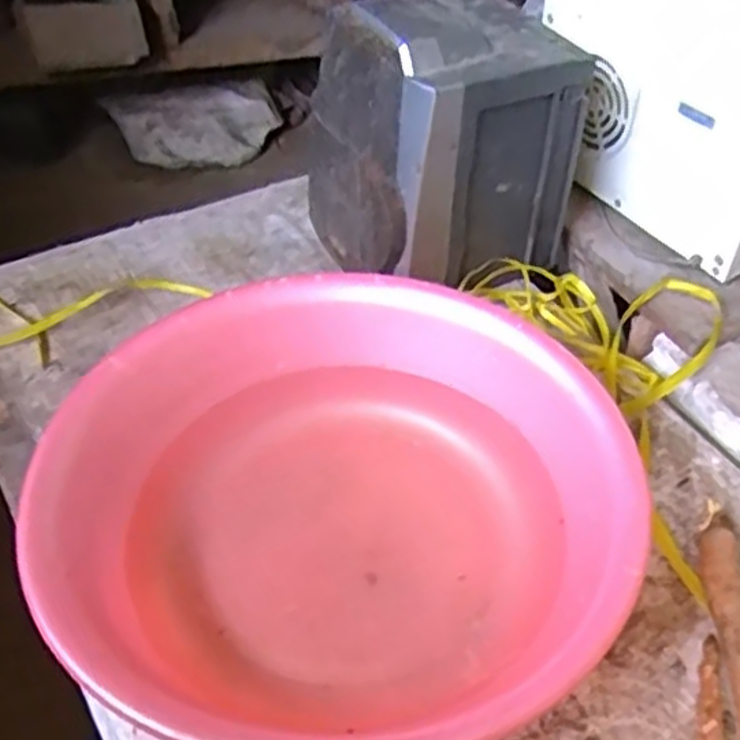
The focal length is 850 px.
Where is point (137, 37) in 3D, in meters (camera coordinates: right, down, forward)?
(-0.546, -0.785, 2.133)

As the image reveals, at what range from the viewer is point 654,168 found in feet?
2.947

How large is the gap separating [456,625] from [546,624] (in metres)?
0.069

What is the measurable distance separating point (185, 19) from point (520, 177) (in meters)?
1.754

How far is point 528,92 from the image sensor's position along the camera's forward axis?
2.534 feet

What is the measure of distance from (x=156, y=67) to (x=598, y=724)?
181.4 centimetres

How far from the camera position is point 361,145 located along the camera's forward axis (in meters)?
0.783

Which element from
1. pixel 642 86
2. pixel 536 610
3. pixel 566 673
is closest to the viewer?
pixel 566 673

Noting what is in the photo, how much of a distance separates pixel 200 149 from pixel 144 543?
1629mm

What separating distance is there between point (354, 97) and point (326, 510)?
375mm

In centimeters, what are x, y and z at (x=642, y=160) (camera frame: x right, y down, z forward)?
(29.1, -22.3, 90.7)

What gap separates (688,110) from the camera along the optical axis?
80.2cm

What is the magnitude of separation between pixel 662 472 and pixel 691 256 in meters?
0.263

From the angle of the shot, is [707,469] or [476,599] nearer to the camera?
[476,599]

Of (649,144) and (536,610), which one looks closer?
(536,610)

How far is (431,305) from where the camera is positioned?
0.742m

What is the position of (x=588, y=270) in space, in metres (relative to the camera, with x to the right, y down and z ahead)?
(0.243, -0.110, 0.939)

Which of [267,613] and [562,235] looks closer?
[267,613]

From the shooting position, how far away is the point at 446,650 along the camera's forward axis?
1.948 feet

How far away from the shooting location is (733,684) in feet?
1.898

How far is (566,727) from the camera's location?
0.575 metres

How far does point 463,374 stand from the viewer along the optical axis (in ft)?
2.400

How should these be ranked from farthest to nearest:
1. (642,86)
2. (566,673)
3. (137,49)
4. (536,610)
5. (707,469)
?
(137,49) → (642,86) → (707,469) → (536,610) → (566,673)
